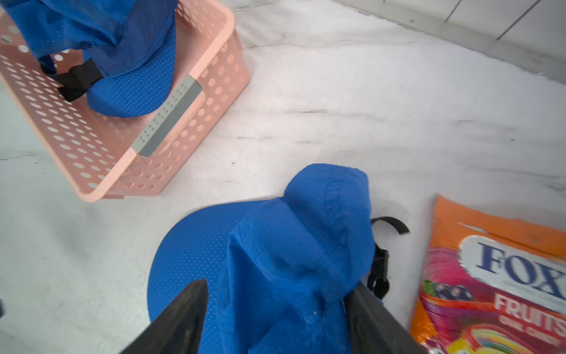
<question>Work out how far the gripper fingertips are from the pink basket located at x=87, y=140. Measure in cm.</question>
<answer>30.0 cm</answer>
<question>Compute the distance from the fingertips to the black adjuster strap located at x=378, y=283. Measure in cm.</question>
<answer>14.7 cm</answer>
<question>Is the gripper going to be short of the orange bag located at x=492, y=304 even after moving 2 cm in the direction it points?</question>
<answer>yes</answer>
<question>What lateral offset do the fingertips have to make up to be aligned with the orange bag (cm)?</question>
<answer>right: 17.0 cm</answer>
<question>how far up or down should you move the gripper, in its own frame, to line up on the orange bag (cm)?</question>
<answer>down: 6.4 cm</answer>
